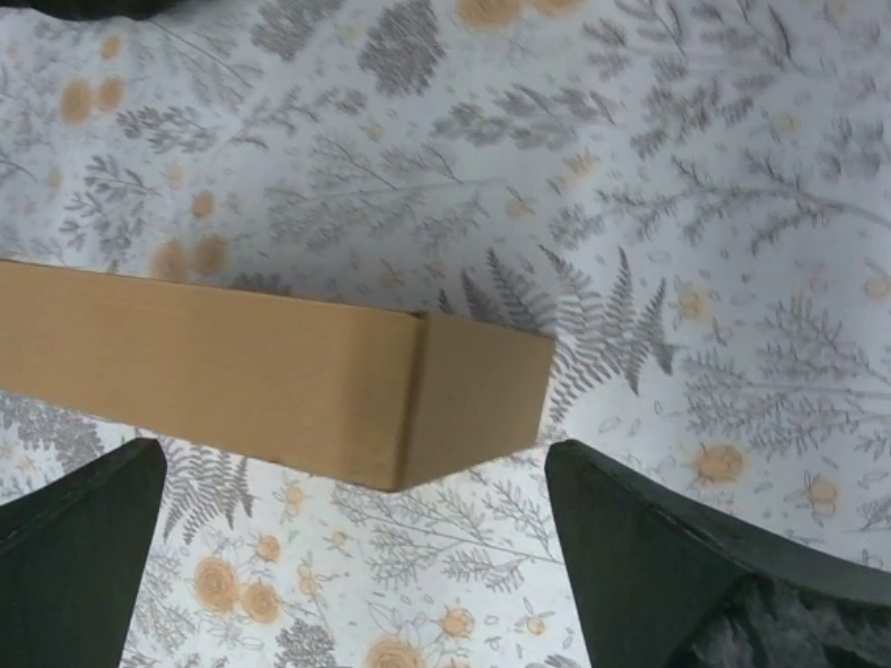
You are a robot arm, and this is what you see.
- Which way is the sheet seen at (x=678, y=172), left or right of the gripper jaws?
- Right.
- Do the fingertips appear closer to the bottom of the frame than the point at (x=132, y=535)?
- No.
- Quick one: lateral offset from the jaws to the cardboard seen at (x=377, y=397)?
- Right 0.3 in.
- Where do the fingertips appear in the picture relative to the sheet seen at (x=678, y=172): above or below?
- Below.
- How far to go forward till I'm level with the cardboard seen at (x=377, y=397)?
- 2.2 in.
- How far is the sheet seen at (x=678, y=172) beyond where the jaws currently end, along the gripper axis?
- 8.6 in.
